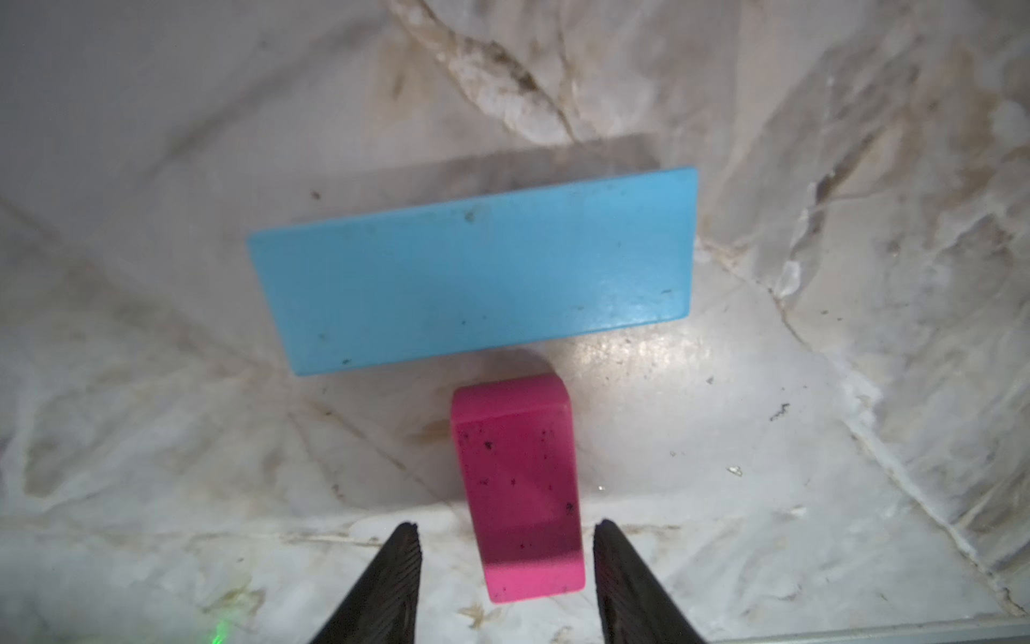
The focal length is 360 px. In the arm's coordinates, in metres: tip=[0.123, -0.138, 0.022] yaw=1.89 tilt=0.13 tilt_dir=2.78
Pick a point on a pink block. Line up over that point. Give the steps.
Pink block: pixel (516, 462)
Where the gripper would land: (508, 538)
Error right in the image ≈ 0.002 m
Error up in the image ≈ 0.023 m
Image right, in the arm's axes = (cos(yaw), sin(yaw)) = (cos(1.89), sin(1.89)) = (-0.314, 0.949)
Image up, in the arm's axes = (-sin(yaw), cos(yaw)) = (-0.949, -0.314)
Move = error right · image right + error up · image up = 0.002 · (-0.314, 0.949) + 0.023 · (-0.949, -0.314) = (-0.022, -0.005) m
Target = tip + move = (0.123, -0.138) + (-0.022, -0.005) = (0.101, -0.143) m
Length of the move = √((-0.022)² + (-0.005)²) = 0.023 m
Lined up already (within 0.02 m)? 0.023 ≥ 0.02, so no
